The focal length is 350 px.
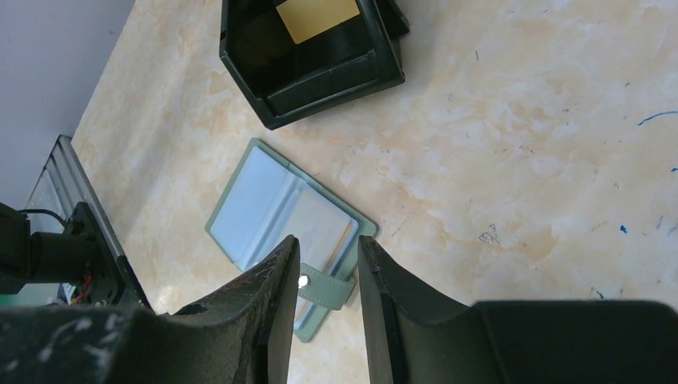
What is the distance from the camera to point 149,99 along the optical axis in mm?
469

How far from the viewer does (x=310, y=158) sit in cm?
28.8

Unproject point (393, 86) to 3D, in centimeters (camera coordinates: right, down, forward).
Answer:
(4.0, -8.0, 25.7)

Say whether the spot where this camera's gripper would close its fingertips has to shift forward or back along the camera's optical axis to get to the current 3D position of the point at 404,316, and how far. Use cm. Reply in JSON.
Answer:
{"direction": "back", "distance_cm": 8.5}

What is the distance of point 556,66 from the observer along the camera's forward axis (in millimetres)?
198

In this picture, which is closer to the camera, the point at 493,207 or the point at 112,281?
the point at 493,207

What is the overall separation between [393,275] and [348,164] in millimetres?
175

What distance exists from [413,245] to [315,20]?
0.209 meters

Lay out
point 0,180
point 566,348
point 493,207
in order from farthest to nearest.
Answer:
point 0,180 > point 493,207 > point 566,348

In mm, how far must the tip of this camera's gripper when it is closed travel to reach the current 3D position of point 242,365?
94

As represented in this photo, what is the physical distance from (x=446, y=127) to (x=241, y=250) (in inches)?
7.74

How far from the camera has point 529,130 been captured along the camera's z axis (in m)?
0.200

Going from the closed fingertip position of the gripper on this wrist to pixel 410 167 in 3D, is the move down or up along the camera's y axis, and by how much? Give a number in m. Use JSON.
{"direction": "up", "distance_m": 0.039}

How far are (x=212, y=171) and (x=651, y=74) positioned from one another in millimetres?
347

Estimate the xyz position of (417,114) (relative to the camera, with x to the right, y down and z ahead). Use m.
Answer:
(0.055, -0.056, 0.241)

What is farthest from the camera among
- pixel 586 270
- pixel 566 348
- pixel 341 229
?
pixel 341 229

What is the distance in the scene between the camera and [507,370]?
0.032 metres

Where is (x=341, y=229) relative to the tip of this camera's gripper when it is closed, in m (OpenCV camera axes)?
(0.006, 0.005, 0.101)

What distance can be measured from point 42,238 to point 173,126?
205mm

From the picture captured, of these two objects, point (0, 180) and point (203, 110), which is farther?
point (0, 180)

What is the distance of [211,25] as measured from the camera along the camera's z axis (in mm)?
417

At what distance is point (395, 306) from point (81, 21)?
0.723 meters

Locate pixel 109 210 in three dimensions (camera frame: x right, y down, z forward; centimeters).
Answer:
(-31.7, 2.3, 47.4)

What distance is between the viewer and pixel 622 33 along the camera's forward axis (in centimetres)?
18.3

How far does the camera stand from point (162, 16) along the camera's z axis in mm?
494

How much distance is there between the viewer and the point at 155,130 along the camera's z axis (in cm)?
44.4
